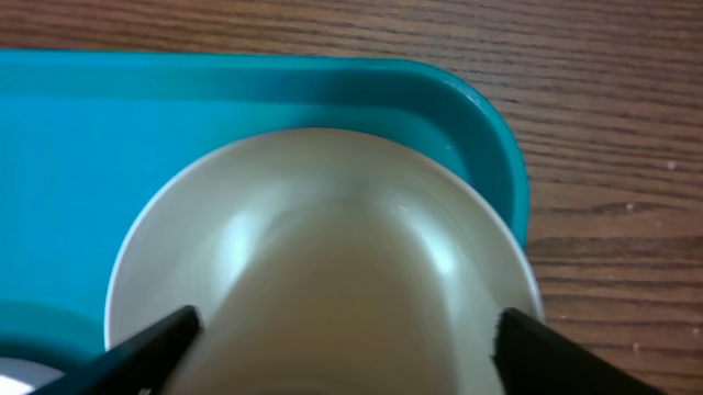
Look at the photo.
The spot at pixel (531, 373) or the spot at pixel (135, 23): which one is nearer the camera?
spot at pixel (531, 373)
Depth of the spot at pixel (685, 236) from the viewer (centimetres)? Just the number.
13.5
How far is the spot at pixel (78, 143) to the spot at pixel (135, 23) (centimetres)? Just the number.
5.5
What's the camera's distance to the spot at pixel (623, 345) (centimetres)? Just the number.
14.1
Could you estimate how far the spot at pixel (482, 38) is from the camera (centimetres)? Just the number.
13.3
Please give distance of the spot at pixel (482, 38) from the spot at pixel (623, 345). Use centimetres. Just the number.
13.3
